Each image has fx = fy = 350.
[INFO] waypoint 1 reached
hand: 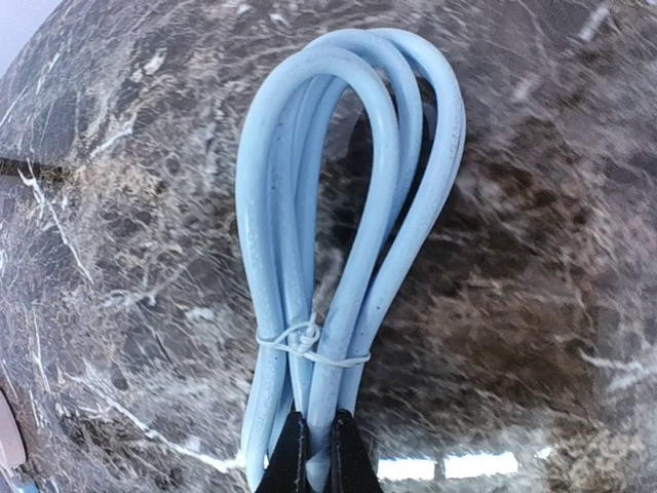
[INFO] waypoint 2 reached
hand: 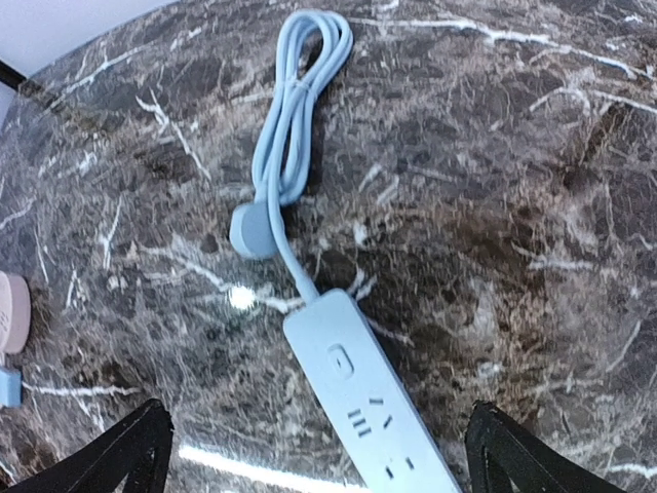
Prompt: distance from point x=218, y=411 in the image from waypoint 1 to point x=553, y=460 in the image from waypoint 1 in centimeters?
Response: 13.5

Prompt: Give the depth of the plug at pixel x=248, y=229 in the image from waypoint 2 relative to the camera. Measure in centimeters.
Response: 21.7

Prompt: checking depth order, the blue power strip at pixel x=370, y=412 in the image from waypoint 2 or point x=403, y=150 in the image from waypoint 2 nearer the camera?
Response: blue power strip at pixel x=370, y=412 in the image from waypoint 2

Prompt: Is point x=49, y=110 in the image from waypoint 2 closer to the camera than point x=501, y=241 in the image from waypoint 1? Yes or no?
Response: no

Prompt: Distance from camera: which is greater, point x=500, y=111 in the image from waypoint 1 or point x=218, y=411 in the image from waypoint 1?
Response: point x=218, y=411 in the image from waypoint 1

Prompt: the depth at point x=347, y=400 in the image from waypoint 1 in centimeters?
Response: 9.2

